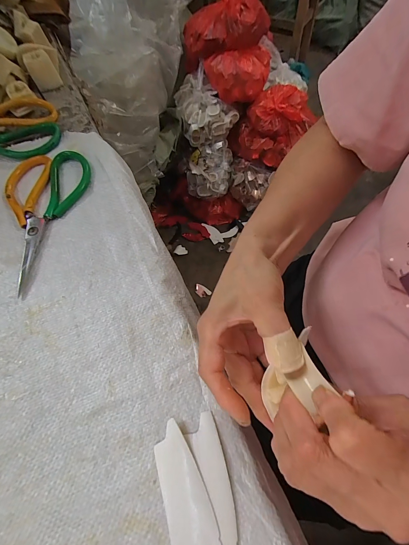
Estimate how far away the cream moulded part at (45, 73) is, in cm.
41.7
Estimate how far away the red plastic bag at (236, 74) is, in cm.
90.0
